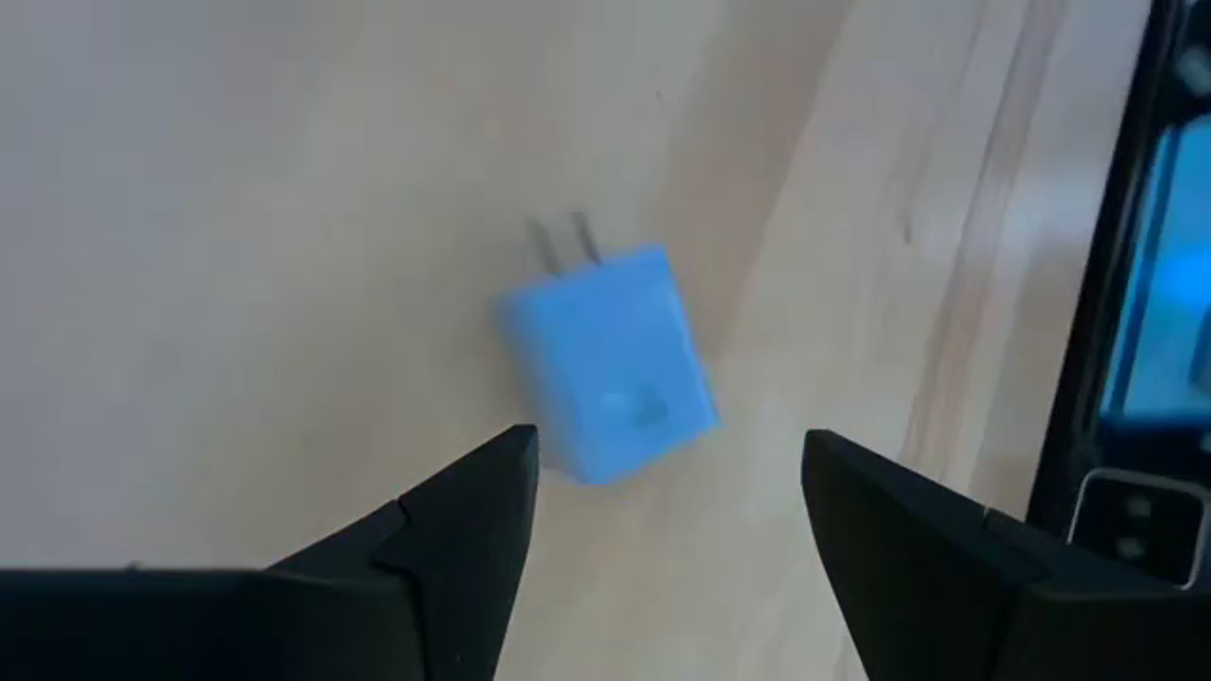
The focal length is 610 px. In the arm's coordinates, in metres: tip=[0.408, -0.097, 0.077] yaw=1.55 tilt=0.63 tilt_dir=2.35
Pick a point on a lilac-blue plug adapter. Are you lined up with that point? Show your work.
Lilac-blue plug adapter: at (610, 364)
Going straight down, the gripper lands at: (524, 433)
Gap right in the picture ≈ 0.015 m
Gap up in the picture ≈ 0.019 m
Picture right, in the arm's axes = (cos(yaw), sin(yaw)) = (cos(1.55), sin(1.55)) = (0.021, 1.000)
Picture up, in the arm's axes = (-sin(yaw), cos(yaw)) = (-1.000, 0.021)
Move = gap right · picture right + gap up · picture up = 0.015 · (0.021, 1.000) + 0.019 · (-1.000, 0.021) = (-0.019, 0.015) m
Target = tip + move = (0.408, -0.097) + (-0.019, 0.015) = (0.389, -0.082) m
Distance to move = √((-0.019)² + 0.015²) = 0.024 m
Lined up (within 0.02 m)? 0.024 ≥ 0.02, so no
